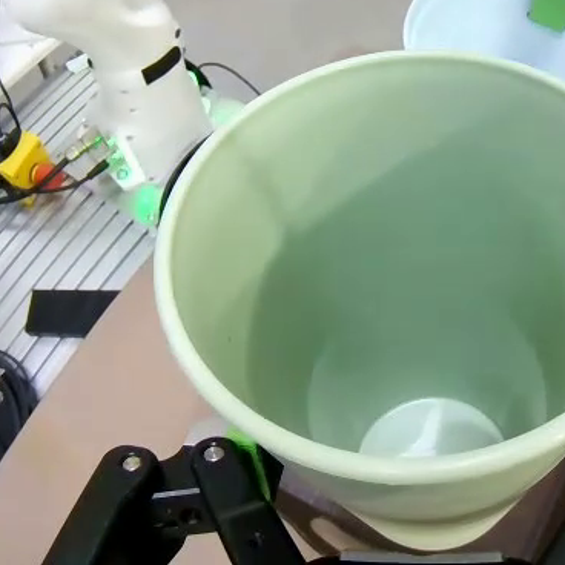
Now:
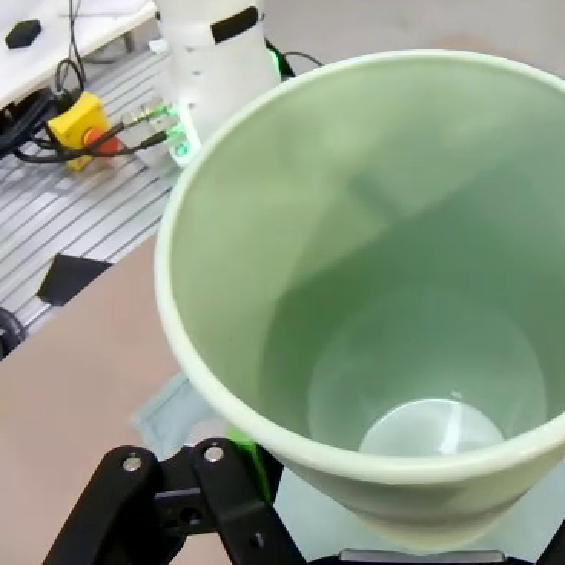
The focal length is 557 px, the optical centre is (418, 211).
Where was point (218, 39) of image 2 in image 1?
[149, 80]
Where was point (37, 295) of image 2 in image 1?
[24, 330]
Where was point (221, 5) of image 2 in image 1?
[149, 51]
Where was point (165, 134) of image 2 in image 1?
[106, 162]
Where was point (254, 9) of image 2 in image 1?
[176, 49]
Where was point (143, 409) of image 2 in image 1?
[169, 420]
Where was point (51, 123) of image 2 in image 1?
out of view
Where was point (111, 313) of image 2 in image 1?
[119, 348]
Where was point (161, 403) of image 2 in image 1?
[182, 412]
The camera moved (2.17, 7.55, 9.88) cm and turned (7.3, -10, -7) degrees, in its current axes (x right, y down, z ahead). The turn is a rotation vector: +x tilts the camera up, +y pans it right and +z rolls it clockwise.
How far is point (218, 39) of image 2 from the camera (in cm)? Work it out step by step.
In image 1: (149, 80)
Lens distortion: too large to triangulate
Depth by eye ≈ 53.6 cm
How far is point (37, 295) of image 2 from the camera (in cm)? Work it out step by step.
In image 1: (24, 330)
Lens distortion: too large to triangulate
Depth by eye ≈ 51.9 cm
